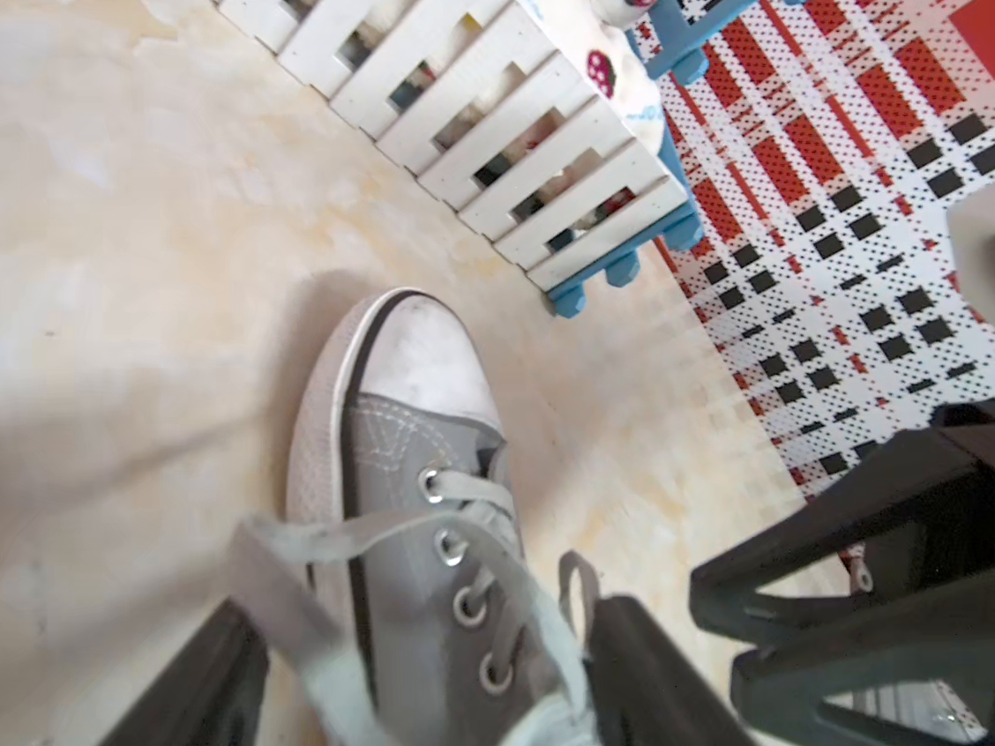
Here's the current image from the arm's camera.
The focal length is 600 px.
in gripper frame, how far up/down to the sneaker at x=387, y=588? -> Down 4.0 centimetres.
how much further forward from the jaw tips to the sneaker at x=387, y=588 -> Approximately 4.0 centimetres.
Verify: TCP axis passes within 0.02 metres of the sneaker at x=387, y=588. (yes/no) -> No.
